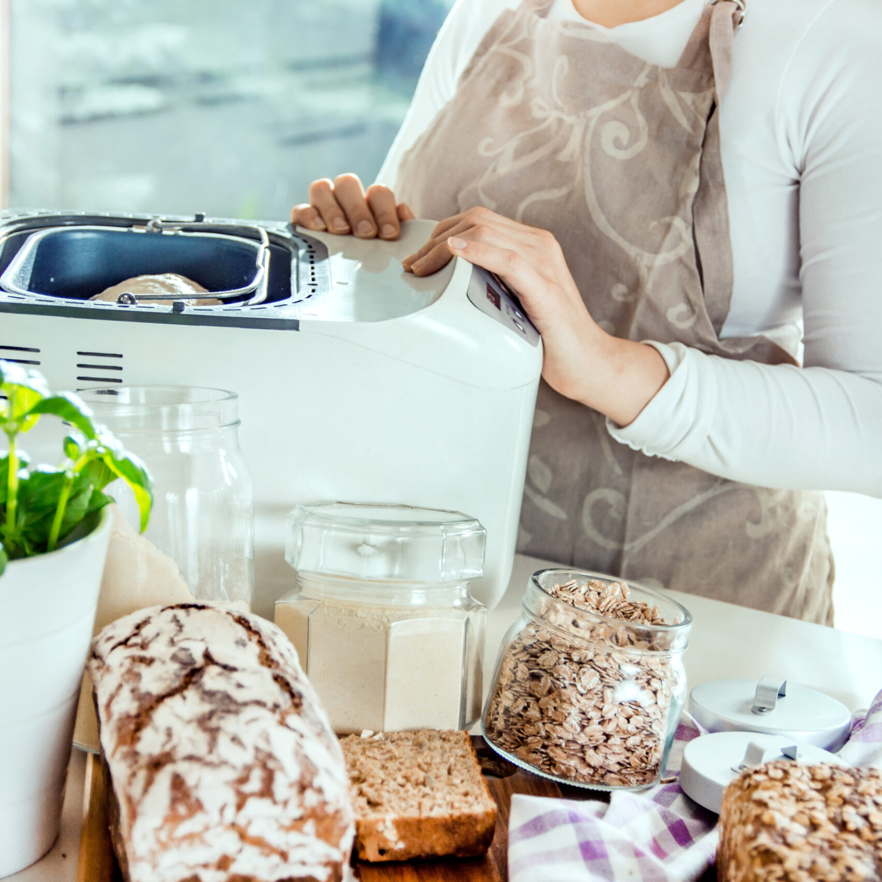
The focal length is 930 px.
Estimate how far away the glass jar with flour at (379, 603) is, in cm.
60.4
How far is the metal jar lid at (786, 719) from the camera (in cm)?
65.1
